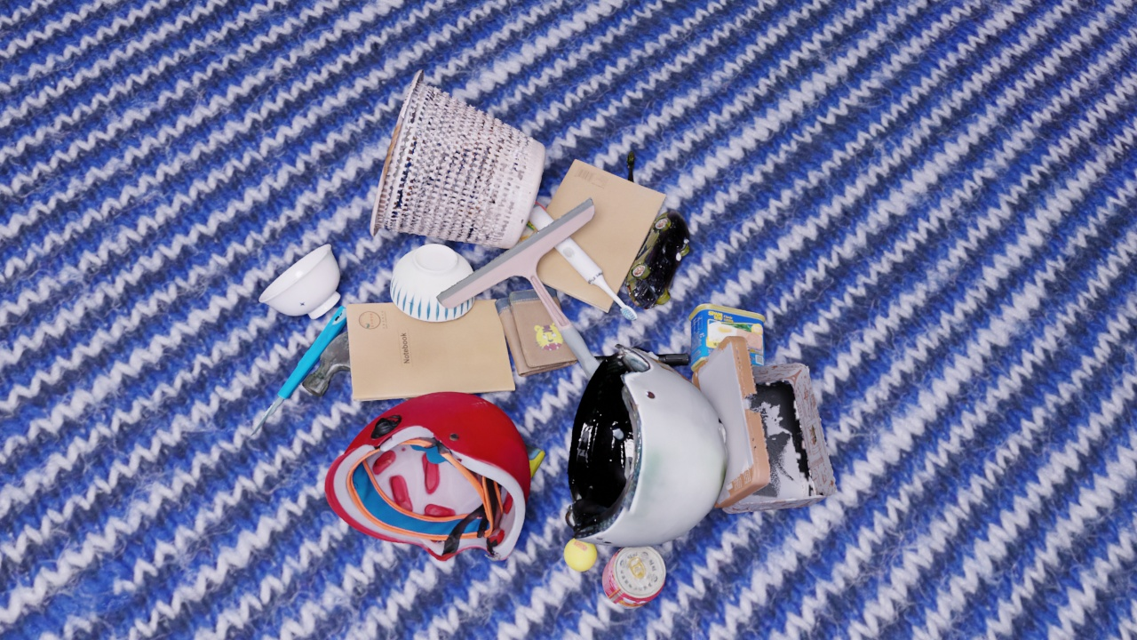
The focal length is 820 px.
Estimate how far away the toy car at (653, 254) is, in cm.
116.3
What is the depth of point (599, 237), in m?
1.164
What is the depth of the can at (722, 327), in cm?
110.5
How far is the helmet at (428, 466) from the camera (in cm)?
95.9
